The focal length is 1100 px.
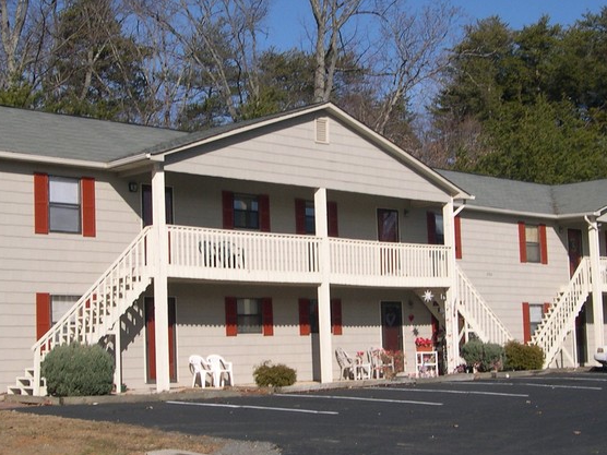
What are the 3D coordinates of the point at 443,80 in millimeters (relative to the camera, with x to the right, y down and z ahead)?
(7137, -7493, 55978)

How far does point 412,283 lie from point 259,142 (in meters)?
6.37

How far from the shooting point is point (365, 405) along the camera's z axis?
20.1 metres

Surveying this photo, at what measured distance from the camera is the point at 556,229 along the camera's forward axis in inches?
1475

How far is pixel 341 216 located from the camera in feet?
101

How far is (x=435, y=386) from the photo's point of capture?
25383 millimetres

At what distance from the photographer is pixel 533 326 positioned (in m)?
35.9

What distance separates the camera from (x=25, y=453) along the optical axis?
13.8 meters

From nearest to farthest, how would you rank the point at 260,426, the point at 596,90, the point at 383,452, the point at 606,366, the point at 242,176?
the point at 383,452, the point at 260,426, the point at 242,176, the point at 606,366, the point at 596,90

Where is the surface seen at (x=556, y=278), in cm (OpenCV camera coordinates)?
(851, 173, 3692)

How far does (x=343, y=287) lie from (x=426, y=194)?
349 centimetres

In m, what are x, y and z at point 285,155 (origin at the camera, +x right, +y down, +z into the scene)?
(-0.45, -1.78, 27.23)

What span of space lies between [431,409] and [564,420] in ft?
8.61

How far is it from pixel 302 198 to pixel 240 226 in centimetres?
238

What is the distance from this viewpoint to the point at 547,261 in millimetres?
36750

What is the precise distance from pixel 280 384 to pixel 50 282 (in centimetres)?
582

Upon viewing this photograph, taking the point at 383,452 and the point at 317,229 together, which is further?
the point at 317,229

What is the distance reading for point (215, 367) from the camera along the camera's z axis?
25.9m

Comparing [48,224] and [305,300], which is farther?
[305,300]

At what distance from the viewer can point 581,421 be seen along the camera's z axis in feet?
56.0

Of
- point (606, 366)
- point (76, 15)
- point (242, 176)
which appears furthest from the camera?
point (76, 15)

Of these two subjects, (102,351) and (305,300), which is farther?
(305,300)

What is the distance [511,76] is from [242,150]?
38217mm
